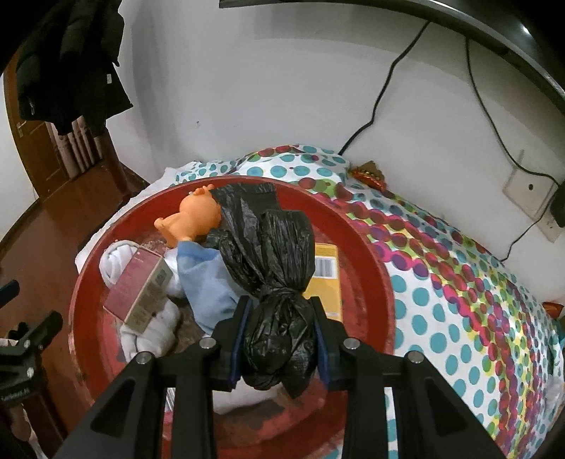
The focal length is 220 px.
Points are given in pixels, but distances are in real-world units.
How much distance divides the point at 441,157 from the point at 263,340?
35.7cm

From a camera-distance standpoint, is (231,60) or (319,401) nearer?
(319,401)

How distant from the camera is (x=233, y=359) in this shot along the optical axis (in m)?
0.068

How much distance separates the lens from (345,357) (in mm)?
69

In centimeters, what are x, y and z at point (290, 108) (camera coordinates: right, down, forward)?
(2.0, -25.9, 36.8)

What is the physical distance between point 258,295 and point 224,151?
555mm

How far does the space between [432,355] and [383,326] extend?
89mm

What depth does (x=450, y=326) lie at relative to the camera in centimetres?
18.2

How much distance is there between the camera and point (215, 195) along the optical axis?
0.446 feet

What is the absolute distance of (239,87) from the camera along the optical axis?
39.5 centimetres

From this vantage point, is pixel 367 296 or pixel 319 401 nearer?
pixel 319 401

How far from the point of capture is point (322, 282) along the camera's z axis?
16.4 centimetres

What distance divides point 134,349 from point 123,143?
1696 mm

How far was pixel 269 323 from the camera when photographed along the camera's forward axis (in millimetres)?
87

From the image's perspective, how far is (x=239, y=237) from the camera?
11.8 cm

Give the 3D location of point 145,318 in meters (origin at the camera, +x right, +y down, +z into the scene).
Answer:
(-0.109, 0.064, 0.140)
